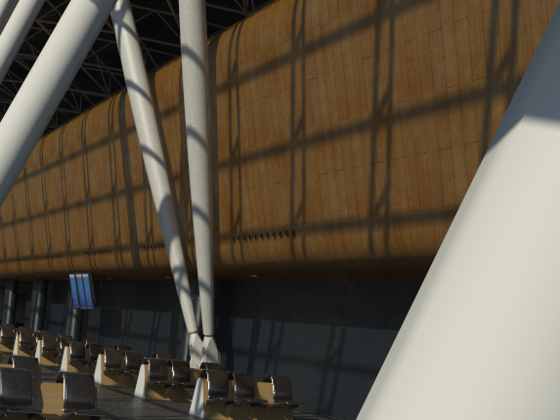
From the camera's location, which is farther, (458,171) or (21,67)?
(21,67)

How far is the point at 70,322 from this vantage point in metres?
34.0

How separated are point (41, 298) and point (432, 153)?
2957 cm

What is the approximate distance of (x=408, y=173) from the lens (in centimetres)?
1395

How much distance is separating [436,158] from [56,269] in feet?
74.9

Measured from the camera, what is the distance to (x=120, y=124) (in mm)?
25109

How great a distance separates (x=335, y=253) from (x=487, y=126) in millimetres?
4577

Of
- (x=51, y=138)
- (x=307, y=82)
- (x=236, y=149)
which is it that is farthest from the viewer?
(x=51, y=138)

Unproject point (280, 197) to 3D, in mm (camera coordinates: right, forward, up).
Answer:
(0, 17560, 230)

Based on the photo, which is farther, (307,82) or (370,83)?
(307,82)

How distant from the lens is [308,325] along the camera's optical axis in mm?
19763

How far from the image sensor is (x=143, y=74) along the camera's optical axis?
73.2ft

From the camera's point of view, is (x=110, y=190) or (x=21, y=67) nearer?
(x=110, y=190)

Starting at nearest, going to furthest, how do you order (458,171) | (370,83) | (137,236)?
(458,171) → (370,83) → (137,236)

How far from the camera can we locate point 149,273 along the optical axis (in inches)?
1012

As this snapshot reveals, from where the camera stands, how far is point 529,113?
0.50m

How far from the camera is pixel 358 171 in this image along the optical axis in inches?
596

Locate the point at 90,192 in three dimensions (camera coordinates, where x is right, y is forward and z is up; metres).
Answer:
(-6.12, 28.21, 0.53)

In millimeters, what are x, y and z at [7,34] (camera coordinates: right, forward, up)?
(-1732, 5693, 1098)

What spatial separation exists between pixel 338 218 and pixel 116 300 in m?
17.8

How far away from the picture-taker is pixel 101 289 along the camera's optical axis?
1192 inches

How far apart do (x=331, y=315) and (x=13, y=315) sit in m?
29.8

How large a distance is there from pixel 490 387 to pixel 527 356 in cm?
3
